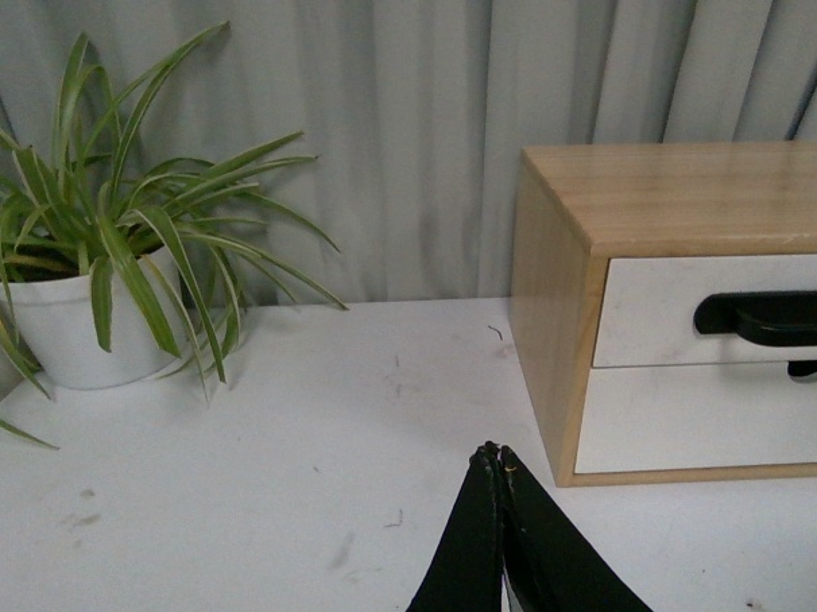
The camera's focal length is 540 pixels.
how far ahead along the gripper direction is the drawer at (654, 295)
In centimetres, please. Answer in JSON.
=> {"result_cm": 22.0}
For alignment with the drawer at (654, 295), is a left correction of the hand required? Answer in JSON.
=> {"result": false}
